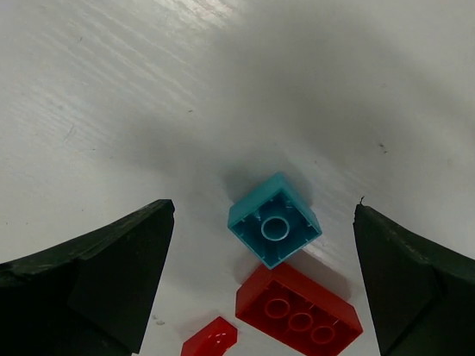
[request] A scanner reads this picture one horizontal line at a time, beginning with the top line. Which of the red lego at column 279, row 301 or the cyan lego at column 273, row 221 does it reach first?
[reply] the cyan lego
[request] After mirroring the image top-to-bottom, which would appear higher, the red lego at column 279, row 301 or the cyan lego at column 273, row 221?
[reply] the red lego
